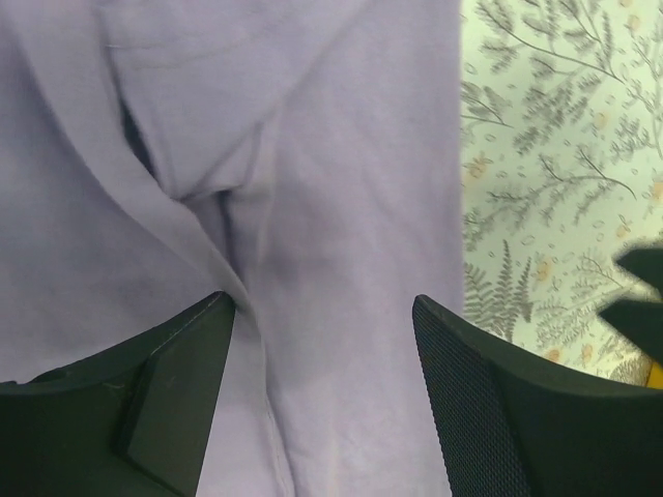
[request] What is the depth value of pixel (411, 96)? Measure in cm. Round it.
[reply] It's 18 centimeters away.
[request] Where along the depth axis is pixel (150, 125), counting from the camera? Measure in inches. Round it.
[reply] It's about 5 inches away.
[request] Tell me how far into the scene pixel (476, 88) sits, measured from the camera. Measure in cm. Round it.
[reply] Its depth is about 20 centimeters.
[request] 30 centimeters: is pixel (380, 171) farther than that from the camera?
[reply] No.
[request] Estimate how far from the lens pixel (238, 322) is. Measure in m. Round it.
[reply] 0.17 meters or so.
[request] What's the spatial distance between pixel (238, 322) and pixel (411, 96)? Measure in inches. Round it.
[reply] Around 5 inches.
